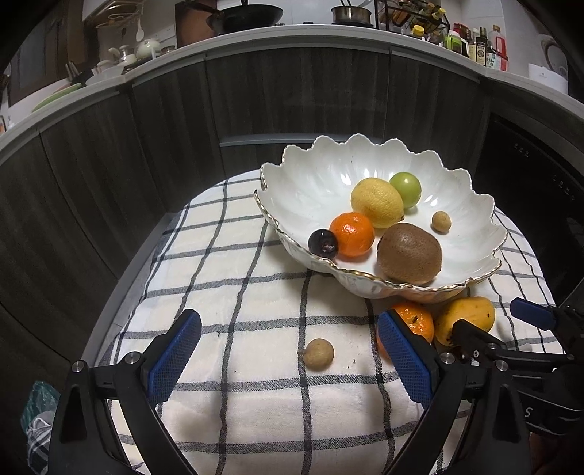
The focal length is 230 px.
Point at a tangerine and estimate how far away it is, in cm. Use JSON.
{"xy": [353, 231], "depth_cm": 20.4}
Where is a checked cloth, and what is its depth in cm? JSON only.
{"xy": [244, 409], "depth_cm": 13.1}
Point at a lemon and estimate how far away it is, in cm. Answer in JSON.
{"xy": [374, 198], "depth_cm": 22.1}
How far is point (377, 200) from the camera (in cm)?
21.9
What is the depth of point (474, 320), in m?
0.127
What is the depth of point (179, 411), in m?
0.124
